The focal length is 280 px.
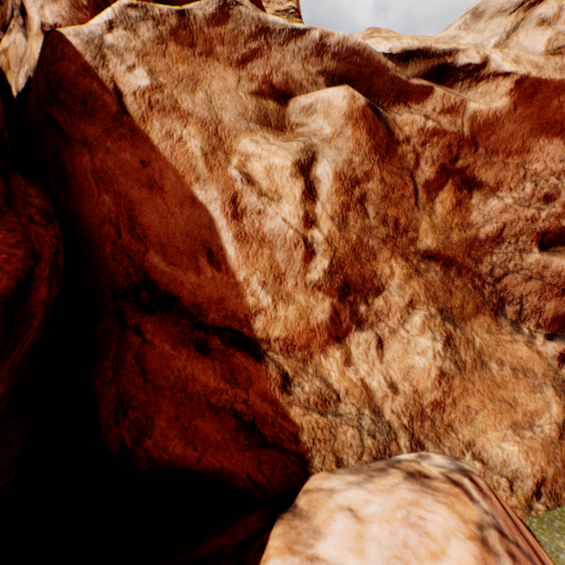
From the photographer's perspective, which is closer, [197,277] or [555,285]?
[197,277]

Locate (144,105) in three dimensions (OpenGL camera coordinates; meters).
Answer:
(-2.33, 2.99, -4.77)

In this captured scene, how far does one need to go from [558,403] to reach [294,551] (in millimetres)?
6771

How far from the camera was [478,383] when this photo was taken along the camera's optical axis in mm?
5961

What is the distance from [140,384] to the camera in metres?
4.17

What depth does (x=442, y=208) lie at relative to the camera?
615 centimetres

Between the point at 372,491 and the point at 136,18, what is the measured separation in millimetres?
8843

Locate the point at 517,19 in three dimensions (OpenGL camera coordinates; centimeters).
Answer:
(488, 545, -586)

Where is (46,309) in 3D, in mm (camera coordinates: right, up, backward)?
(-2875, -328, -3439)

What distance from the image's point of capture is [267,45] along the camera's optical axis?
5477 millimetres

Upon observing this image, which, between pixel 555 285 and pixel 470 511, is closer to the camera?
pixel 470 511

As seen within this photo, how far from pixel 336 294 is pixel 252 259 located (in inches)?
68.0

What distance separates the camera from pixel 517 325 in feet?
22.0

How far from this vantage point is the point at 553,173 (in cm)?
593

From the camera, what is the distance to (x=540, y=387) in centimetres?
637

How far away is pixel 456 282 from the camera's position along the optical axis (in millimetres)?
6359

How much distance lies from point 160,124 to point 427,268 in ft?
19.3

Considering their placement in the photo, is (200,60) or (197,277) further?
(200,60)

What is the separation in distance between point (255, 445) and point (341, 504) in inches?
59.0

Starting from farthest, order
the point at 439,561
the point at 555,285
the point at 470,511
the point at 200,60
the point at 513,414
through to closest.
the point at 555,285 > the point at 513,414 > the point at 200,60 > the point at 470,511 > the point at 439,561

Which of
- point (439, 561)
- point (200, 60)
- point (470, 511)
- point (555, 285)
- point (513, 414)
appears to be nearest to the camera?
point (439, 561)

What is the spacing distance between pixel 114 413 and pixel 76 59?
219 inches

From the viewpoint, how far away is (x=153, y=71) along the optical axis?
16.1 ft
